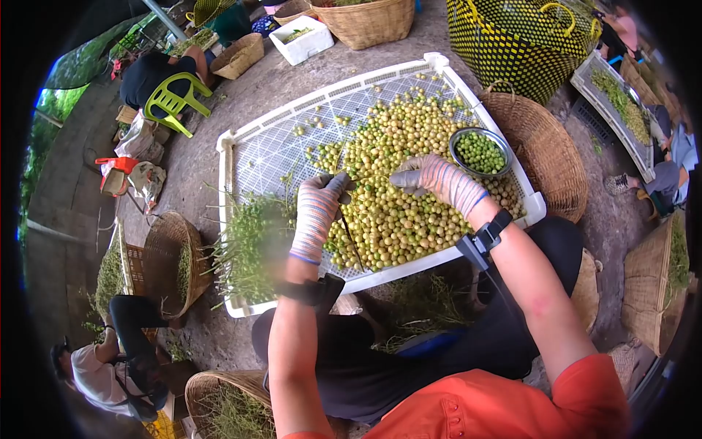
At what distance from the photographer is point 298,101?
2.067ft

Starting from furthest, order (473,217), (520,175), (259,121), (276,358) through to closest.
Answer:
(259,121), (520,175), (473,217), (276,358)

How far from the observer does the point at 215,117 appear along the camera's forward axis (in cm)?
127.3

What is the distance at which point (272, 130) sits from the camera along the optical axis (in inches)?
26.00

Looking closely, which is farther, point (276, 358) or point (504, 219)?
point (504, 219)

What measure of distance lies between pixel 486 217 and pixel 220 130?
5.228ft

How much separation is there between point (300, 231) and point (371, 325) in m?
0.455

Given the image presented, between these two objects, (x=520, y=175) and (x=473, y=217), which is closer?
(x=473, y=217)

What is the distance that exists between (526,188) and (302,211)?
486mm

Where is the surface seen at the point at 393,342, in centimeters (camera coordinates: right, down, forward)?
(9.8, 37.0, 60.7)

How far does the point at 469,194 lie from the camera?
302mm

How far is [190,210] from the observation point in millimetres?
1011

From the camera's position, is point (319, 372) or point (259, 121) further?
point (259, 121)

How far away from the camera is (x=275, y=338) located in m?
0.260

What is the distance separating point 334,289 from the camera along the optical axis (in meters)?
0.337

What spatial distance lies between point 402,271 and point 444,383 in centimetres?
23.3

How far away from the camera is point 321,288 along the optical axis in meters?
0.313

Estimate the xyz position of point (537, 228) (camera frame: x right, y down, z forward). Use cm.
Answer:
(30.6, 1.4, 30.2)

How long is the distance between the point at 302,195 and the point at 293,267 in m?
0.107

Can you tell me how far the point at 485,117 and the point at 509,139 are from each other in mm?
453

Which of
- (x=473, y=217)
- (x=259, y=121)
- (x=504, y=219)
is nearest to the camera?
(x=504, y=219)

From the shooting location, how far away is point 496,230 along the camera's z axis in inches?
11.00

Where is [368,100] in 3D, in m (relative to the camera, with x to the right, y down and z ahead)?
(0.020, -0.363, 0.614)
